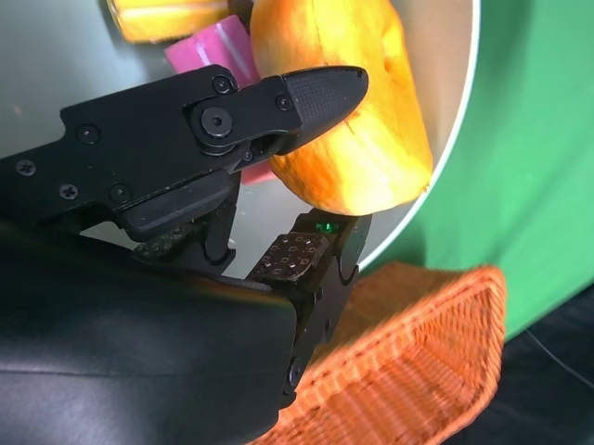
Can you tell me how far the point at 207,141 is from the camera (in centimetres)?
7.5

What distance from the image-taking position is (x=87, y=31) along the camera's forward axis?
0.557ft

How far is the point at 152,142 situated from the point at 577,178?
1.549 feet

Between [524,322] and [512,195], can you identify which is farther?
[524,322]

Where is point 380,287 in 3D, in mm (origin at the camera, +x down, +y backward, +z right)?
(53, -287, 63)

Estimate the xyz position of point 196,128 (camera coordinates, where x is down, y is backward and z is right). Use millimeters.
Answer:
(-19, -75, -22)

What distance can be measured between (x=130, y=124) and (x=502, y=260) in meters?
0.443

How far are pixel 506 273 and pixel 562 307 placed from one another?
1.713 ft

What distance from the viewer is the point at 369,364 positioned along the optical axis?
37.4 cm

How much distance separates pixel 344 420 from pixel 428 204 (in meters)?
0.222

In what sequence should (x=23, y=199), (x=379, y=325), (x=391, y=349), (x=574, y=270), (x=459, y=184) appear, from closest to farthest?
(x=23, y=199)
(x=379, y=325)
(x=459, y=184)
(x=391, y=349)
(x=574, y=270)

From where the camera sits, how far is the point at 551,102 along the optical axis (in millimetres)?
337

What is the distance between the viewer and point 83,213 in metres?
0.068

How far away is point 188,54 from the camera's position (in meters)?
0.155

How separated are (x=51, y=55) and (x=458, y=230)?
0.351 metres

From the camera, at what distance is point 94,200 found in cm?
6.6

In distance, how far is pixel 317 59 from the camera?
0.108 meters

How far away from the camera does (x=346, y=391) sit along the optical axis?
0.366 meters

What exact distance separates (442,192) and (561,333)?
66.6 centimetres

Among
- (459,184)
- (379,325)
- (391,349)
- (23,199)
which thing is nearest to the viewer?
(23,199)

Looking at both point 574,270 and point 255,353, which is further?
point 574,270

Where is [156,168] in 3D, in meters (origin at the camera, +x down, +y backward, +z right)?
(-0.011, -0.072, -0.029)
